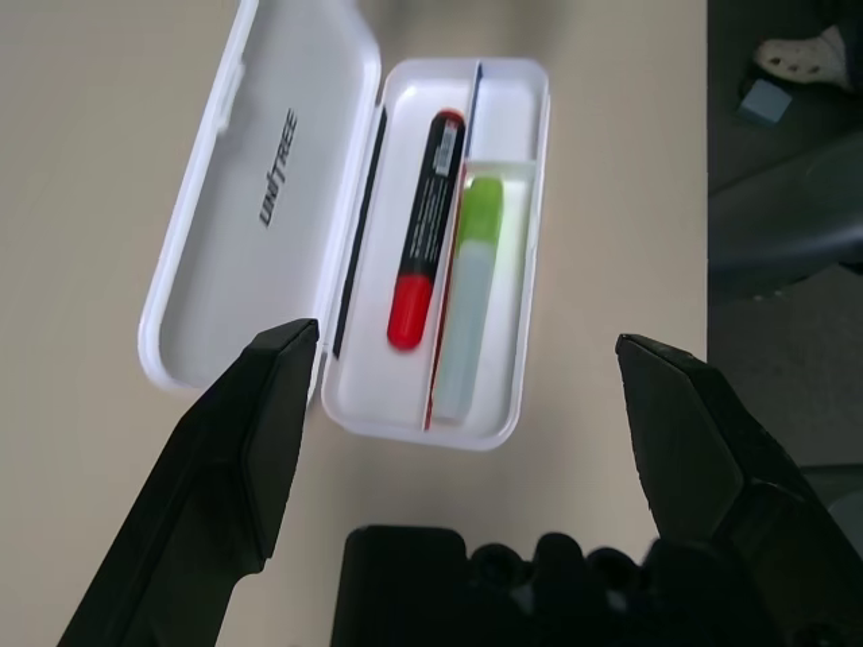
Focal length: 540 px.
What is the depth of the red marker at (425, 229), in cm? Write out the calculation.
Real size ≈ 1.7 cm
Endpoints: (409, 226), (444, 234)
Apparent size = √((444 − 409)² + (234 − 226)²) = 36 px
Distance from the camera = focal length × real size ÷ apparent size = 540 × 1.7 ÷ 36 = 25.5 cm
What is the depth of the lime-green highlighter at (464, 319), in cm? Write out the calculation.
Real size ≈ 11.3 cm
Endpoints: (449, 421), (486, 177)
Apparent size = √((486 − 449)² + (421 − 177)²) = 247 px
Distance from the camera = focal length × real size ÷ apparent size = 540 × 11.3 ÷ 247 = 24.7 cm
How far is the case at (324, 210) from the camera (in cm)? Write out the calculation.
Real size ≈ 15.0 cm
Endpoints: (184, 177), (535, 260)
Apparent size = √((535 − 184)² + (260 − 177)²) = 361 px
Distance from the camera = focal length × real size ÷ apparent size = 540 × 15.0 ÷ 361 = 22.4 cm
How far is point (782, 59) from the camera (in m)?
1.02
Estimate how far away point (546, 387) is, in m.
0.23
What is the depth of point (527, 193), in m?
0.26
